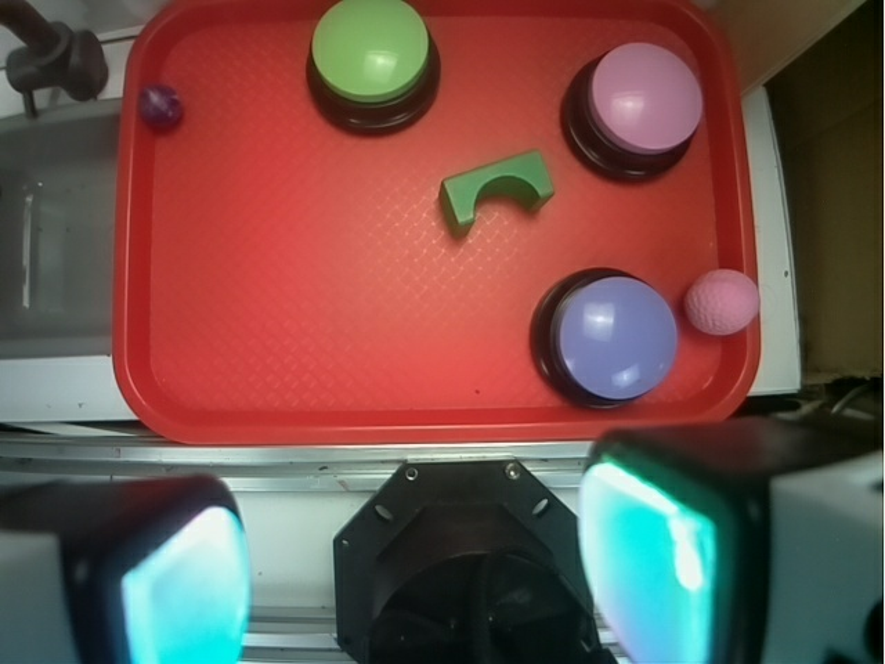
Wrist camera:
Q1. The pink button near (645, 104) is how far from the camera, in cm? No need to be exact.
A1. Its depth is about 26 cm.

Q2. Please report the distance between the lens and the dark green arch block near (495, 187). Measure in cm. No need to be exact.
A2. Around 27 cm.

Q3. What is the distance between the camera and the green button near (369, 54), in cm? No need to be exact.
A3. Depth: 26 cm.

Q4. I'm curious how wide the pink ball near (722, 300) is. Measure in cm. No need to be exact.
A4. Just about 4 cm.

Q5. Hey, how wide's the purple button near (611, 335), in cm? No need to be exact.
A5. It measures about 7 cm.

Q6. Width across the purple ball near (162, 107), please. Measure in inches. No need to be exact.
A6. 1 in, roughly.

